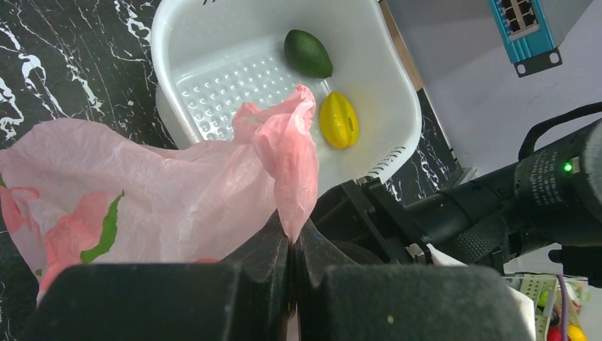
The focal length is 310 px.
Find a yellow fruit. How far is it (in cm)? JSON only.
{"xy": [338, 119], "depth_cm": 51.5}
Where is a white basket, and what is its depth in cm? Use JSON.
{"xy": [384, 93], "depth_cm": 49.1}
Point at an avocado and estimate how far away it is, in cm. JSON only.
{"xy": [308, 53], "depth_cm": 48.8}
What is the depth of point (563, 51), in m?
0.56
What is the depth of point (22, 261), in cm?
30.8
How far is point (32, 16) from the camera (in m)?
0.34
